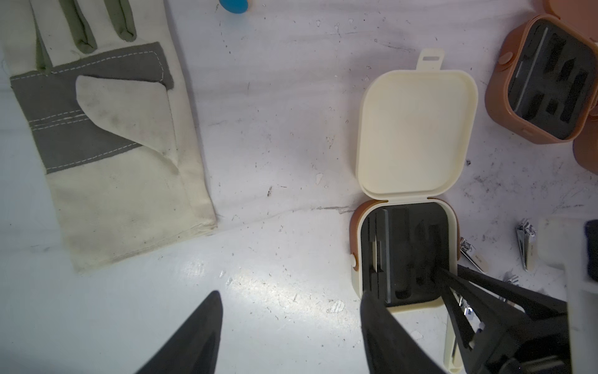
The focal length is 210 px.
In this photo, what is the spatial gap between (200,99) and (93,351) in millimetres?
244

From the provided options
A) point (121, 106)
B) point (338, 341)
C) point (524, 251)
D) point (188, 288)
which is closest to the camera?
point (121, 106)

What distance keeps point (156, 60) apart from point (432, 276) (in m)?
0.329

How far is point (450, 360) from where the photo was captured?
0.770 feet

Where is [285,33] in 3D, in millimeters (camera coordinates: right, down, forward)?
(-9, -137, 204)

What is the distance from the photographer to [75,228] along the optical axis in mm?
188

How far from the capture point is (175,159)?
0.192m

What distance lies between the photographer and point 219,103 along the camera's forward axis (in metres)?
0.200

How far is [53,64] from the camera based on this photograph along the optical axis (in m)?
0.178

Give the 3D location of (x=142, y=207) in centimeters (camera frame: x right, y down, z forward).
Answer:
(-14.0, 2.0, 19.3)

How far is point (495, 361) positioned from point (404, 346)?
156mm

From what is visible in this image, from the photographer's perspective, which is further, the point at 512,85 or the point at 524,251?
the point at 524,251

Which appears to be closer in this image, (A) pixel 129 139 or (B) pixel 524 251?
(A) pixel 129 139

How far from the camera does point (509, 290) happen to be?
17.4cm

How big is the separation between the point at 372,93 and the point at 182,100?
0.166m

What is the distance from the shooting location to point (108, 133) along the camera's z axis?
188mm

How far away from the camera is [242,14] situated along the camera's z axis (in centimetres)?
19.9
